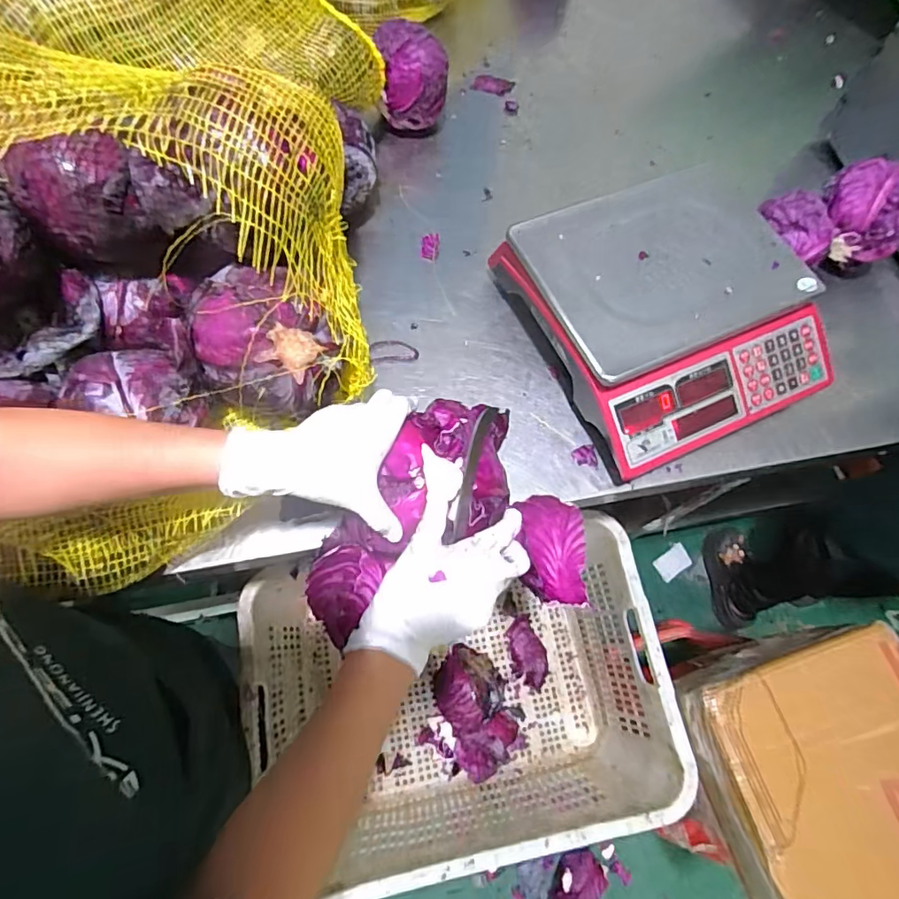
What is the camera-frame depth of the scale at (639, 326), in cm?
60.1
